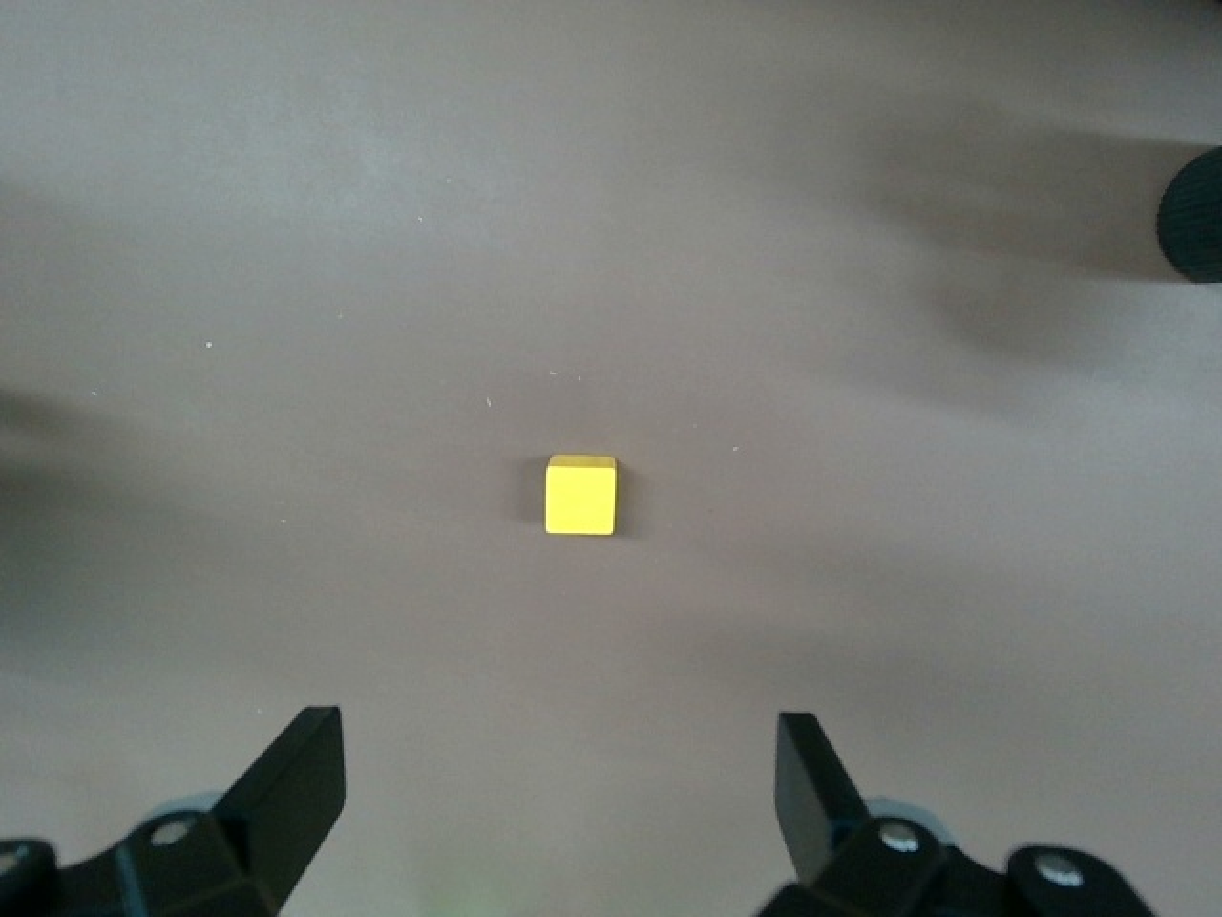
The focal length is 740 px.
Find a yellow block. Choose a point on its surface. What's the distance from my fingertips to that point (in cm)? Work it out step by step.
Where the fingertips would meet: pixel (567, 730), depth ~ 16.4 cm
Yellow block: pixel (579, 478), depth ~ 52.9 cm
Forward = object depth - fingertip depth = 52.9 - 16.4 = 36.5 cm
Right of the fingertips ~ -1.5 cm
Down from the fingertips ~ -4.8 cm
Distance = sqrt(forward**2 + right**2 + down**2) = sqrt(36.5**2 + (-1.5)**2 + (-4.8)**2) = 36.8 cm
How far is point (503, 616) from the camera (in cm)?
60.2
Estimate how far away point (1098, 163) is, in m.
0.529
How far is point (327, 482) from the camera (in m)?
0.584
